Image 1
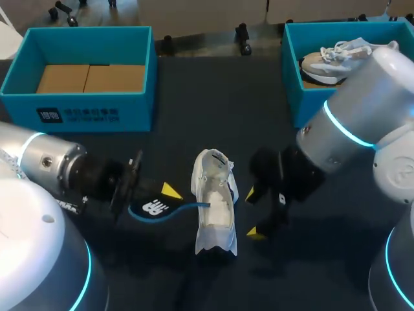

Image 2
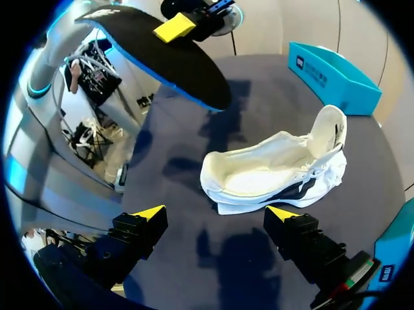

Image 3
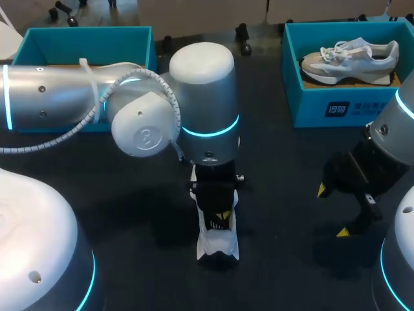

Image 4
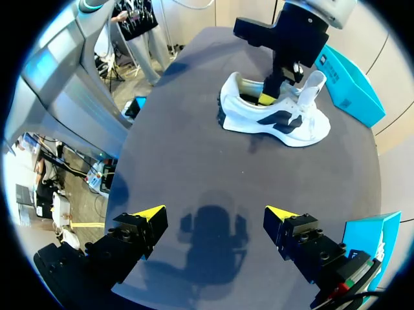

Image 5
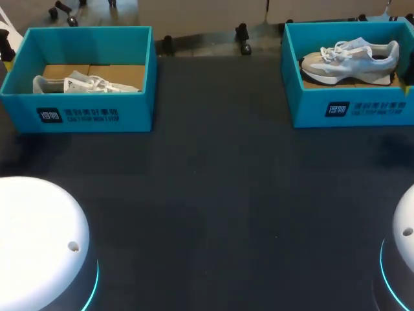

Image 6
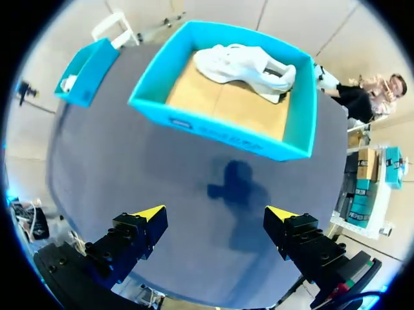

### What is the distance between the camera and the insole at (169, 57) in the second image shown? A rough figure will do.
8 centimetres

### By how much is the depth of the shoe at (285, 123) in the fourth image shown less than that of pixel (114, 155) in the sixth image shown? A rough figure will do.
11 centimetres

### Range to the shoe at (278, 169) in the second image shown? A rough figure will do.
24 centimetres

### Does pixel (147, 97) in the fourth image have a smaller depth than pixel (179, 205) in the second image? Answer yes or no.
no

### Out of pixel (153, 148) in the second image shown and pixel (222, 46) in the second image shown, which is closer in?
pixel (153, 148) in the second image shown

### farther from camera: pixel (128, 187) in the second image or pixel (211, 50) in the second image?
pixel (211, 50) in the second image

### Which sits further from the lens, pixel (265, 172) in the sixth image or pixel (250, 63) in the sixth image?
pixel (265, 172) in the sixth image

